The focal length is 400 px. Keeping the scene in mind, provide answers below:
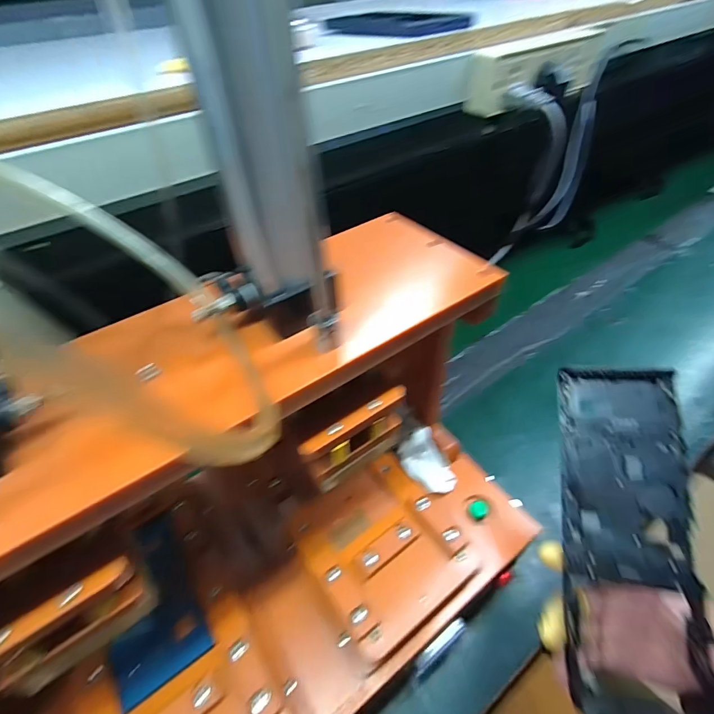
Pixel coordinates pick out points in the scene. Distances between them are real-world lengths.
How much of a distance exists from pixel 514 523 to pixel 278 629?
0.777 ft

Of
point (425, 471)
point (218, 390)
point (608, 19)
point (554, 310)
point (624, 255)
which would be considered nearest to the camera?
point (218, 390)

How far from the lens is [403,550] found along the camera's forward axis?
0.331m

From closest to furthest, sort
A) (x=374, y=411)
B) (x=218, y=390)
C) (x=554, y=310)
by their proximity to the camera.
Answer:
(x=218, y=390)
(x=374, y=411)
(x=554, y=310)

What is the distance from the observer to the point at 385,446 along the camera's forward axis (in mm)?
288

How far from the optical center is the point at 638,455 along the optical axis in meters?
0.285

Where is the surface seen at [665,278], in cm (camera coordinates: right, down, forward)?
(67.5, -17.2, 86.8)

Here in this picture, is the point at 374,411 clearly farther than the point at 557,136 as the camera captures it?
No

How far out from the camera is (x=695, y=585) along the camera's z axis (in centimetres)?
25.1

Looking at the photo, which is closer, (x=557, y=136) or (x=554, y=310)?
(x=557, y=136)

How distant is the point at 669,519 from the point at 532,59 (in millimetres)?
422

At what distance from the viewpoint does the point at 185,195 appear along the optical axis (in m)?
0.272

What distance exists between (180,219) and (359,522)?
28.3 cm

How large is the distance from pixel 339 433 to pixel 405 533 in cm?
15.2

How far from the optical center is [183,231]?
0.919ft

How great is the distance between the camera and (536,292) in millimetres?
1033

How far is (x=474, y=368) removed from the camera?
0.679m

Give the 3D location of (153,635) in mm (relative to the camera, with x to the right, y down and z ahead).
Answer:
(-158, 217, 308)

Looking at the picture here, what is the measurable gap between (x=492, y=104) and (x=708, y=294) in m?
0.836

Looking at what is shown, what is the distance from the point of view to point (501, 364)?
0.687 m

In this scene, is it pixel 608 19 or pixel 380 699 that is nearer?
pixel 380 699

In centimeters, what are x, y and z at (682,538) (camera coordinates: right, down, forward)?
(21.8, 12.1, 26.5)

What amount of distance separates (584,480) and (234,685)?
0.286 meters
